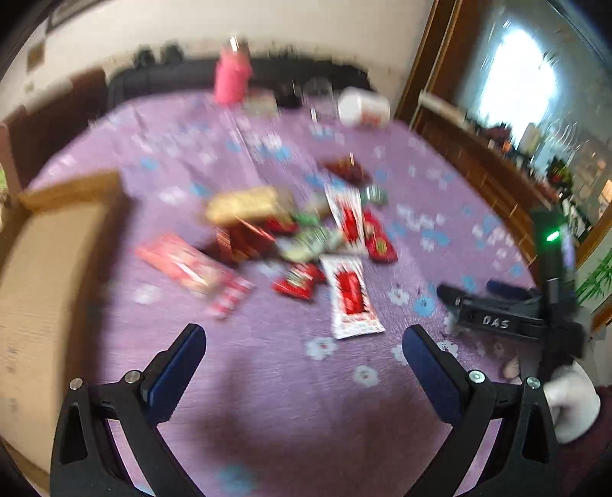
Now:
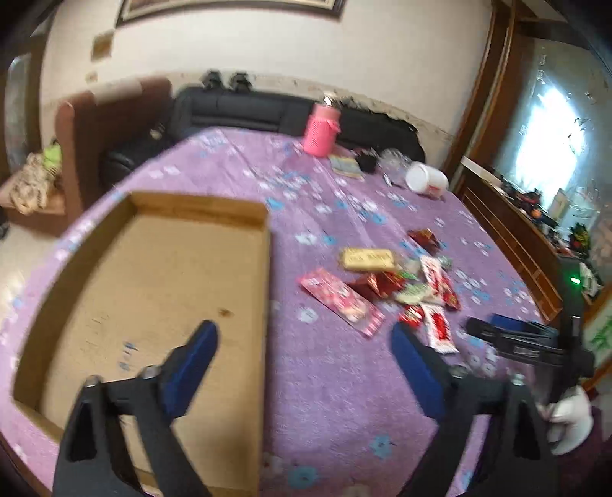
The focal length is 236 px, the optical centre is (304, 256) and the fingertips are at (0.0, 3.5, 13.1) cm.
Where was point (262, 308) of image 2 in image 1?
[69, 295]
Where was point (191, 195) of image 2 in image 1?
[58, 184]
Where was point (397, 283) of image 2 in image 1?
[269, 233]
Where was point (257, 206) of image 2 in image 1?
[109, 172]
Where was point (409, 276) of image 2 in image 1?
[307, 221]
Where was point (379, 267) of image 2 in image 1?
[251, 214]
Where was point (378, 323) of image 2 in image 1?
[237, 295]
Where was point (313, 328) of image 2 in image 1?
[150, 311]
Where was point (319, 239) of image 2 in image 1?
[187, 194]
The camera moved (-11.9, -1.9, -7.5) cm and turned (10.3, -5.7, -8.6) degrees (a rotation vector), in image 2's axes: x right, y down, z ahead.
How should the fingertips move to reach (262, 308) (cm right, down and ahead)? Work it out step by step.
Same point in image 1: (69, 295)
Lens distortion: too large to triangulate
Depth by eye ≈ 18.1 cm
Right of the camera = (x - centre x) · depth / focal length = (262 - 304) · 18.1 / 236 = -3.2 cm
Down from the camera = (y - centre y) · depth / focal length = (308 - 256) · 18.1 / 236 = 4.0 cm
Offset = (right, down, depth) - fingertips = (-3.2, 4.0, 18.1) - (0.0, 3.5, 13.1) = (-3.2, 0.5, 5.0) cm
Between the fingers? no
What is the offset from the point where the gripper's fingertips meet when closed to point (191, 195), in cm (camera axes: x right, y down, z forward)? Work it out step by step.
Same point in image 1: (58, 184)
Lens distortion: too large to triangulate
Depth by eye ≈ 26.8 cm
Right of the camera ≈ -14.3 cm
Down from the camera ≈ -7.8 cm
Offset = (right, down, depth) - fingertips = (-14.3, -7.8, 26.8) - (0.0, 3.5, 13.1) = (-14.3, -11.3, 13.7) cm
Between the fingers? no
